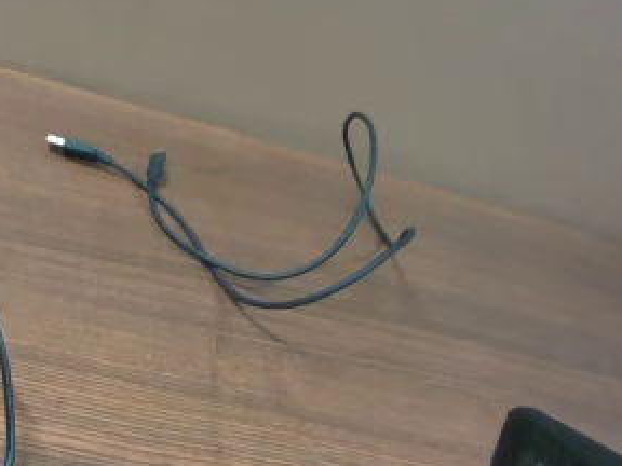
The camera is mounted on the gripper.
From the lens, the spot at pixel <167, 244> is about 43.3 cm away.
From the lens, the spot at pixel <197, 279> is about 42.0 cm away.
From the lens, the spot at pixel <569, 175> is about 73.3 cm away.
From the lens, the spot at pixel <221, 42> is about 59.4 cm away.
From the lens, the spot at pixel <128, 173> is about 48.2 cm away.
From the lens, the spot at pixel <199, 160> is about 54.5 cm away.
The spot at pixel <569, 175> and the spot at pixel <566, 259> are 10.6 cm apart.
